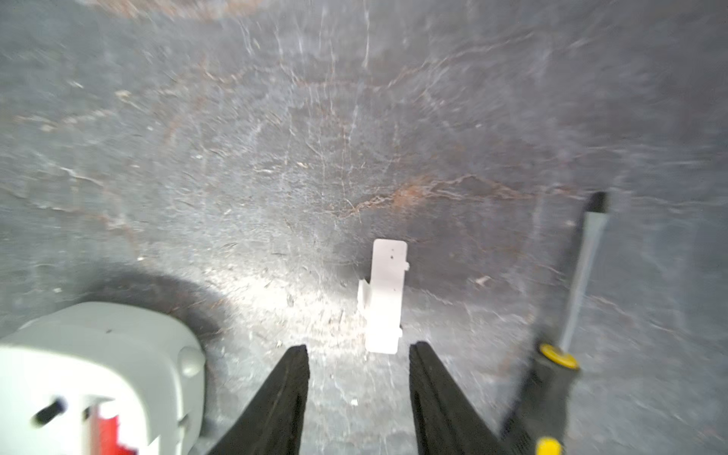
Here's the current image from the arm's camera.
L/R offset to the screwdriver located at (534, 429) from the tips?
right: 8.5 cm
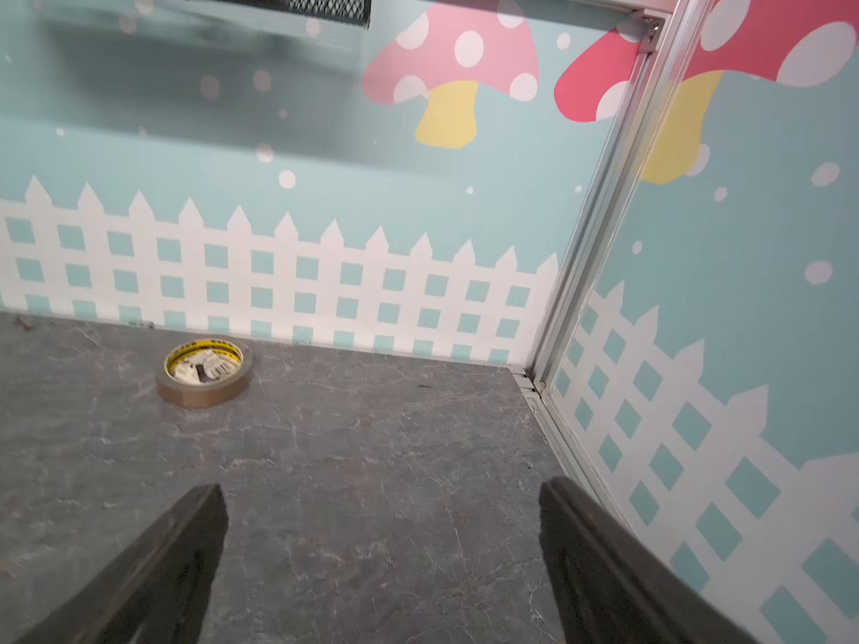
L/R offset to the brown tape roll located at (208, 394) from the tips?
left: 18.7 cm
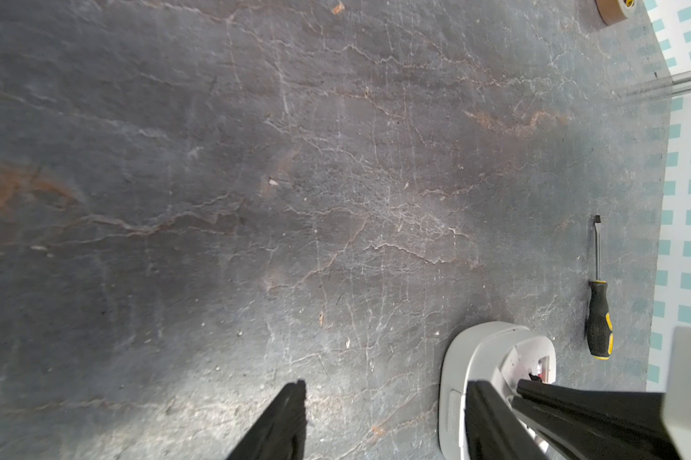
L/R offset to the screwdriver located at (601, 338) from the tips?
right: 25.2 cm
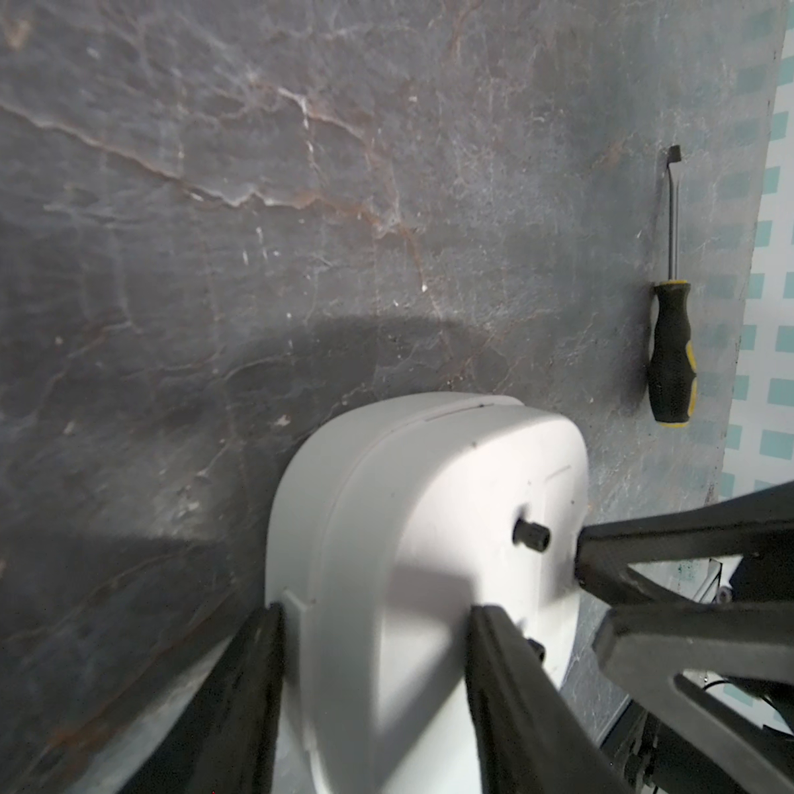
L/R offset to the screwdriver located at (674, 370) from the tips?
right: 18.4 cm
